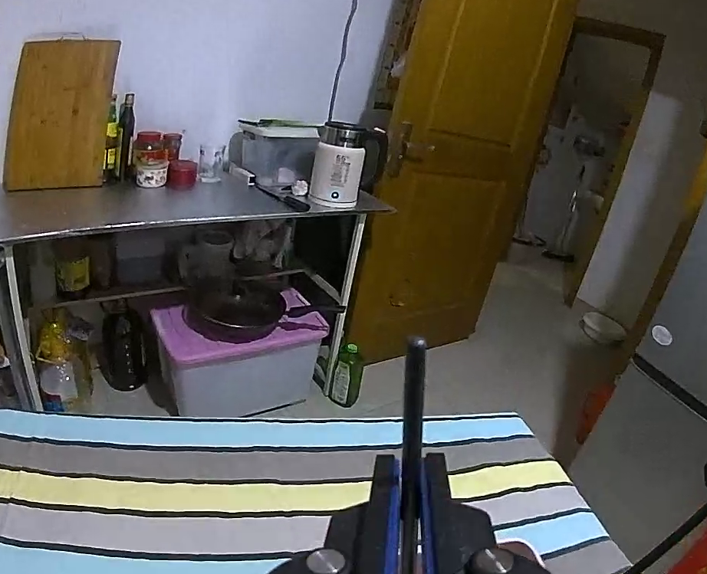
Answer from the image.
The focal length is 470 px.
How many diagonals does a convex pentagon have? five diagonals
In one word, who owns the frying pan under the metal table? Unknown
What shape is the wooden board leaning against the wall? The wooden board is roughly rectangular.
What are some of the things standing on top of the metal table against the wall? cutting board, bottles, jars, kettle
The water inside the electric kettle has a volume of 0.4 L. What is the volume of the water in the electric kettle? 0.4 L
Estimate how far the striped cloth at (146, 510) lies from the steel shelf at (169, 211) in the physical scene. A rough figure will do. roughly 0.9 meters
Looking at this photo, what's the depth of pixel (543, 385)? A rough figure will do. roughly 2.0 meters
